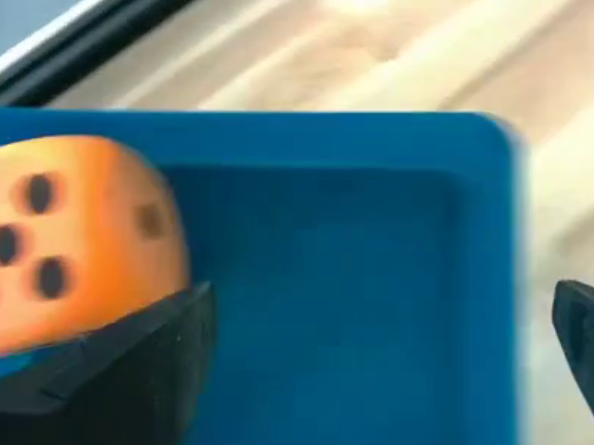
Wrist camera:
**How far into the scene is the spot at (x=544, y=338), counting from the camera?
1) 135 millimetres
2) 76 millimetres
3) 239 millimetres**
3

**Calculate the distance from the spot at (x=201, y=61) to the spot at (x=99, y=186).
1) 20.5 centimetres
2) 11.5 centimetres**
2

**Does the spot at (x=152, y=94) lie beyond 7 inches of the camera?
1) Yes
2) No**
1

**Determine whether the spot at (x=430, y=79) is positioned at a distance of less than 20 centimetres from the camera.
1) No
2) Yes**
1

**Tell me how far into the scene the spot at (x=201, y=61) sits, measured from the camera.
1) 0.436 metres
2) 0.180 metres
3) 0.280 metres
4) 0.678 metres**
3

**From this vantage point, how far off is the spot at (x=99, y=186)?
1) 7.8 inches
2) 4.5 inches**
1

